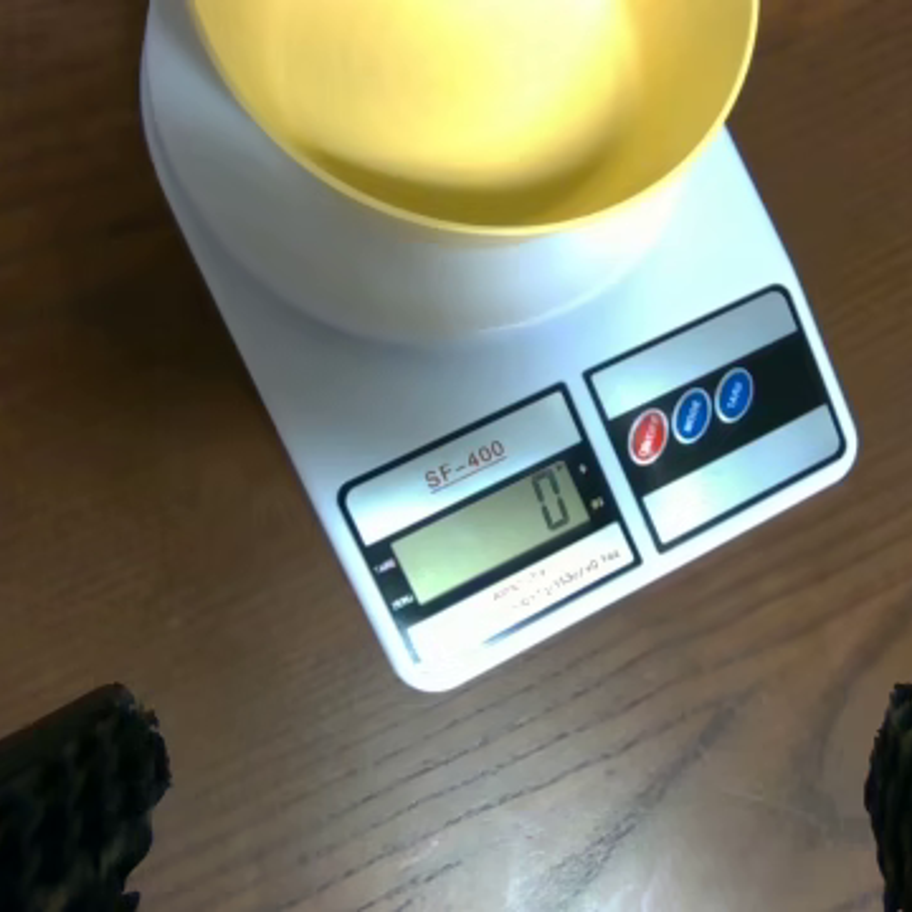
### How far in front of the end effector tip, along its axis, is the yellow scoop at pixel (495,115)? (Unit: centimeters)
around 15.3 cm

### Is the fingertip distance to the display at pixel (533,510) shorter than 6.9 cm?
no

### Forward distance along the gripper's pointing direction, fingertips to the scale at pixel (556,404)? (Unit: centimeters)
around 13.7 cm

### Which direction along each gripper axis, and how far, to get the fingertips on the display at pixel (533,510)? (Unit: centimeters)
right 0.2 cm, down 3.9 cm, forward 12.4 cm

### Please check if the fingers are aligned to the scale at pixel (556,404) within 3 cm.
yes

